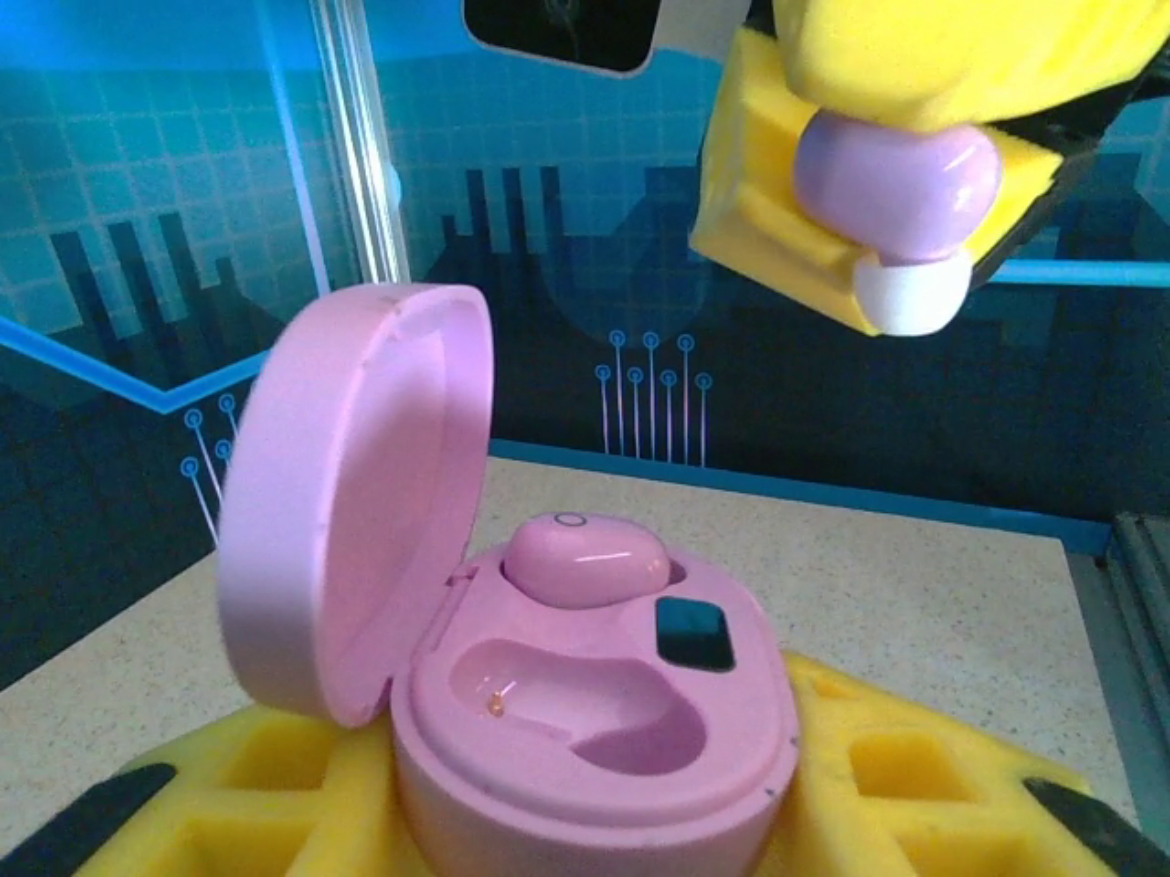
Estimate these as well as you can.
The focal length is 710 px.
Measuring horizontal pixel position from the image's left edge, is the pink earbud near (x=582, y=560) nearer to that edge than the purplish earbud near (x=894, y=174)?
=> yes
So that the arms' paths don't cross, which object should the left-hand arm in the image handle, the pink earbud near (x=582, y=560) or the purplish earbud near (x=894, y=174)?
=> the pink earbud
